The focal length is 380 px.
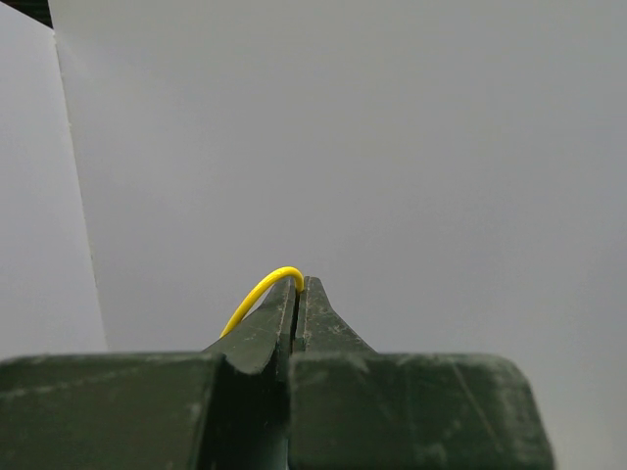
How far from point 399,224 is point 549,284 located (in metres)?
0.287

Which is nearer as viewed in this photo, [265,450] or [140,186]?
[265,450]

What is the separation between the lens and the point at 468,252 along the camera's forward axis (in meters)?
0.658

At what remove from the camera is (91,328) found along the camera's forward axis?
640 mm

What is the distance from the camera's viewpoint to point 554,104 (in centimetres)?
61.0

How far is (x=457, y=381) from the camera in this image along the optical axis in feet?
0.107

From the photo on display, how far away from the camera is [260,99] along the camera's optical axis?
59.9 cm

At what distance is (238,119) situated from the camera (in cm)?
60.5

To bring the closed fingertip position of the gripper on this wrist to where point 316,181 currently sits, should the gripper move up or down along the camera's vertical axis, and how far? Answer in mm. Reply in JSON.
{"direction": "up", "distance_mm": 113}

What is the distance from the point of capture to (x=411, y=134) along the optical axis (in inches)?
24.46

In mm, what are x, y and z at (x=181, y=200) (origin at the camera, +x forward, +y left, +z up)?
(632, 222, 67)

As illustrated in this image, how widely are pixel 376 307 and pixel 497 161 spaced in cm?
32.0

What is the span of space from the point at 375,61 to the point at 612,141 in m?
0.410

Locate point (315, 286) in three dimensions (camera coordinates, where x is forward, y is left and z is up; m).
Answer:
(0.129, 0.000, -0.015)

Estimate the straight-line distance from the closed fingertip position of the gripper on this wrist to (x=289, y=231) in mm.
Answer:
503

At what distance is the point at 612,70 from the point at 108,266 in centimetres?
88.5

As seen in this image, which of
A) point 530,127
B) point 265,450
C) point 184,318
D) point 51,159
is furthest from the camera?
point 184,318

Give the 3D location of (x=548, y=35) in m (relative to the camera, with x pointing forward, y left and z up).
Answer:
(0.591, -0.362, 0.320)

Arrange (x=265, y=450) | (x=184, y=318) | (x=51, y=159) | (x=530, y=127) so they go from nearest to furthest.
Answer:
(x=265, y=450), (x=51, y=159), (x=530, y=127), (x=184, y=318)

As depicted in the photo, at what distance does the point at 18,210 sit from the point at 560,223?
821mm

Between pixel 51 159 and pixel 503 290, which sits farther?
pixel 503 290

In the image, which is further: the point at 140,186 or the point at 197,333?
the point at 197,333

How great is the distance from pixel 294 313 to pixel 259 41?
1.908 ft

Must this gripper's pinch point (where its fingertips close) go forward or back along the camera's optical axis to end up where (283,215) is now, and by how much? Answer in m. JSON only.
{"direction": "forward", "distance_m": 0.494}

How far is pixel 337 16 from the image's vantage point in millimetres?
579

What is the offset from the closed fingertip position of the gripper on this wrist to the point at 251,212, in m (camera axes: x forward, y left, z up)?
(0.490, 0.103, 0.062)

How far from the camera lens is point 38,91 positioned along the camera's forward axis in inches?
21.59
